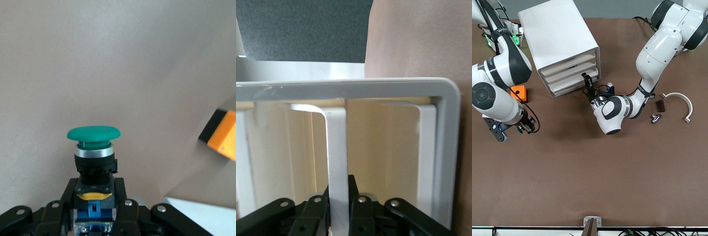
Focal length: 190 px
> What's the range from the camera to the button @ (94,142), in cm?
About 13.1 cm
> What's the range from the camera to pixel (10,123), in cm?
About 32.9 cm
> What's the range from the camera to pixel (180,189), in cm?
About 40.2 cm
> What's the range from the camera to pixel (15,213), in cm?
About 10.4 cm
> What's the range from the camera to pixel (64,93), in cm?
About 33.1 cm
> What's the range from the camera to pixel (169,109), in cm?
About 36.3 cm
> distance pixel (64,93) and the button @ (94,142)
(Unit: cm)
About 22.3 cm
